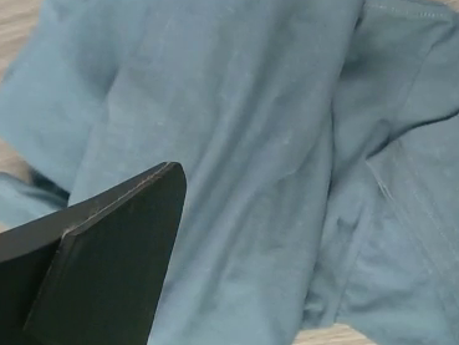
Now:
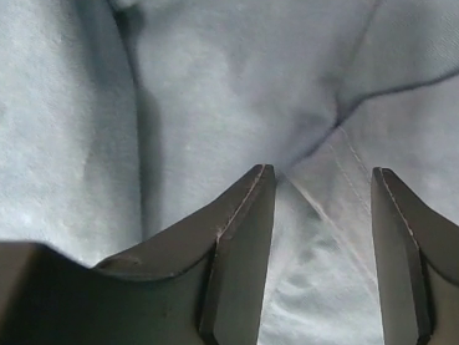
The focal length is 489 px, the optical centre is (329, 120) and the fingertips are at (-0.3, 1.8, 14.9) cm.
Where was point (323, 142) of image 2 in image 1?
[384, 148]
